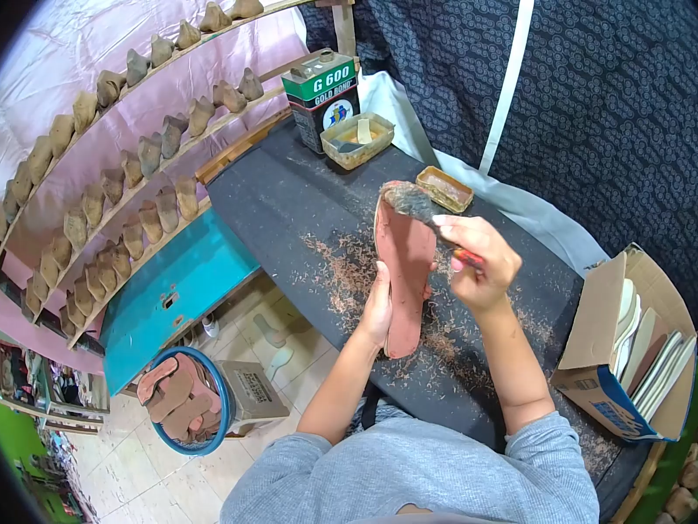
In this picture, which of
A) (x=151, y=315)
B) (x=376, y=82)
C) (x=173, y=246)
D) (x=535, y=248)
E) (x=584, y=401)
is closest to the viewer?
(x=584, y=401)

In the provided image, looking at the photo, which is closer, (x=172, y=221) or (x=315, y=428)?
(x=315, y=428)

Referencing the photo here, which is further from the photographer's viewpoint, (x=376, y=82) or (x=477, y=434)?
(x=376, y=82)

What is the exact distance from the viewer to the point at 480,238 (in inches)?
7.29

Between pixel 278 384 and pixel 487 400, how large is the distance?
112.4 cm

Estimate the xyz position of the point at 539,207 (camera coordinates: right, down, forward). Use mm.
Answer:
(545, -156, 619)

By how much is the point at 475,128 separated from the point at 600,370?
0.615 m

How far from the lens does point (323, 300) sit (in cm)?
50.6

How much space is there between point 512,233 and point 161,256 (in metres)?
1.231

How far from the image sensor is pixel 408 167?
2.102 ft

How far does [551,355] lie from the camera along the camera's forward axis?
40.5cm

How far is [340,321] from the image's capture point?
0.480 meters

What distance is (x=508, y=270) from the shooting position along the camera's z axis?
0.194 meters

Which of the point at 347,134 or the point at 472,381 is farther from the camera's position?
the point at 347,134

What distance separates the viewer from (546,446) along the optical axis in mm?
181

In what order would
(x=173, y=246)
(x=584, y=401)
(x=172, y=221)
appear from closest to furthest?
(x=584, y=401) → (x=172, y=221) → (x=173, y=246)

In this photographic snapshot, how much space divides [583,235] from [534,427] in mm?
621

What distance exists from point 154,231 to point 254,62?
0.843 metres

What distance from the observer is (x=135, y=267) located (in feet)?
2.113

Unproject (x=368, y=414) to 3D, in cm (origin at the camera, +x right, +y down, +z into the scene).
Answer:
(3.0, 27.2, 42.4)

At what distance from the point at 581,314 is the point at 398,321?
13.80 inches

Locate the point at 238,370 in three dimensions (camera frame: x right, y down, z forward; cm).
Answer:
(-49.4, 47.5, 104.6)

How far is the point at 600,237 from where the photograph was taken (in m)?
0.500
